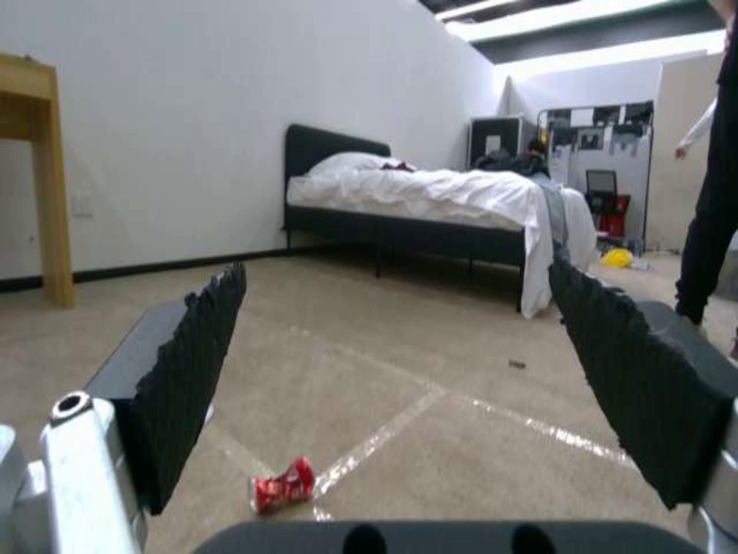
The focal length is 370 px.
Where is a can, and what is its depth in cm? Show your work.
Location: (283, 485)
Endpoints: (251, 496), (314, 475)
Span in pixels = √((314 - 251)² + (496 - 475)²) = 66 px
True span ≈ 12.0 cm
Distance from the camera = focal length · true span / span in pixels = 370 · 12.0 / 66 = 67.3 cm
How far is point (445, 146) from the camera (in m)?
5.259
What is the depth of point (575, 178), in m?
5.418
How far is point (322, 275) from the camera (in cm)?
259.7
